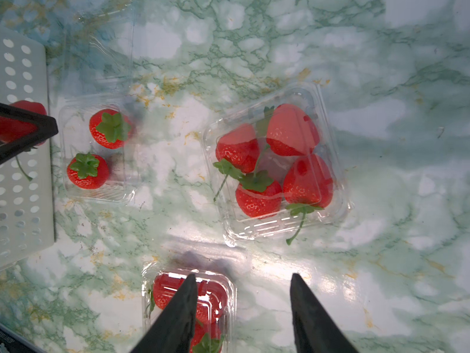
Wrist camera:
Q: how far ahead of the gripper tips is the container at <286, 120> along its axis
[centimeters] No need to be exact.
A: 9 centimeters
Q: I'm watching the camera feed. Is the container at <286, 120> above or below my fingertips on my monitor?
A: Above
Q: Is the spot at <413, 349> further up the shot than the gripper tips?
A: No
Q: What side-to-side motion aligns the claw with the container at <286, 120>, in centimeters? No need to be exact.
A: Right: 4 centimeters
